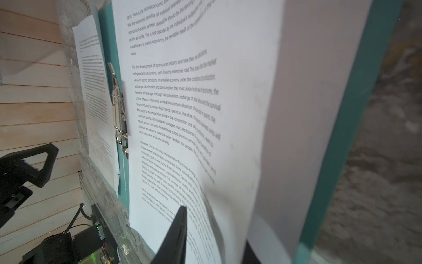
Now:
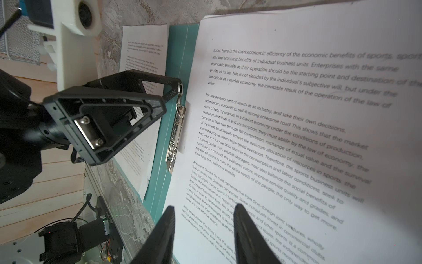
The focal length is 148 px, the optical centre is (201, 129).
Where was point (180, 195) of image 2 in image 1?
[138, 179]
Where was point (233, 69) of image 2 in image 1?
[145, 31]
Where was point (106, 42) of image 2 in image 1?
[67, 51]
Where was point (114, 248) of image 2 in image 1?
[110, 250]
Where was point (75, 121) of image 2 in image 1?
out of view
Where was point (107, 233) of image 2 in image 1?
[102, 237]
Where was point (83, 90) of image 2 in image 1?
moved
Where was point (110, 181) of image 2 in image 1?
[97, 187]
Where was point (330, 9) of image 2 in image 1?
out of view
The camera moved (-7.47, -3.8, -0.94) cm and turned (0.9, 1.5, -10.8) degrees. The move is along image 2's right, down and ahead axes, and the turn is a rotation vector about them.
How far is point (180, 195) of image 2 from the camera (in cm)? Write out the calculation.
In image 1: (138, 179)
Lens distortion: small, but non-square pixels can throw off triangulation
Depth ≈ 21.2 cm
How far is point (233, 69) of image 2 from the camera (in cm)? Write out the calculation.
In image 1: (145, 31)
Lens distortion: small, but non-square pixels can throw off triangulation
Depth ≈ 15.4 cm
